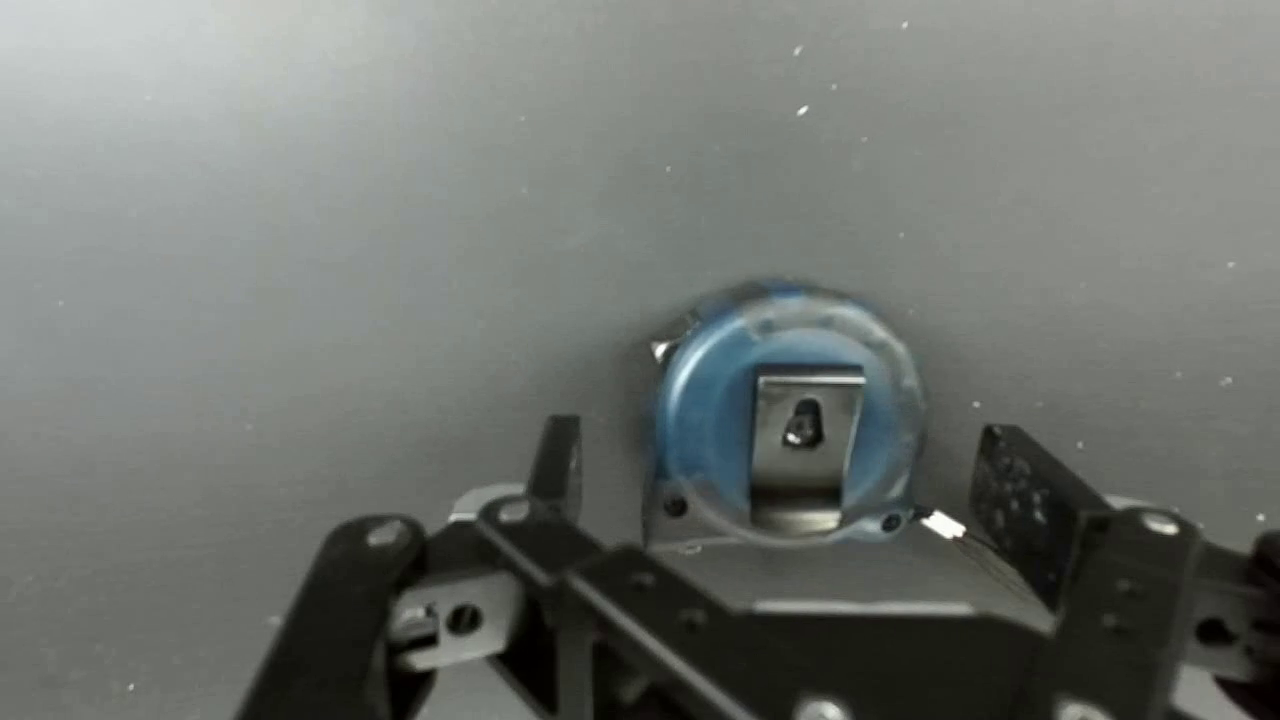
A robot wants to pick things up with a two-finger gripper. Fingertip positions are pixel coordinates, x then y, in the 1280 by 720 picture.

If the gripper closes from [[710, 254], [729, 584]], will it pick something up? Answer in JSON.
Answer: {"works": true}

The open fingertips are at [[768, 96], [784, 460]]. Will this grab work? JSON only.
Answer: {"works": false, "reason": "finger_hits_object"}

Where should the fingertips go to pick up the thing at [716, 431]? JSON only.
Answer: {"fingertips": [[772, 262], [786, 555]]}

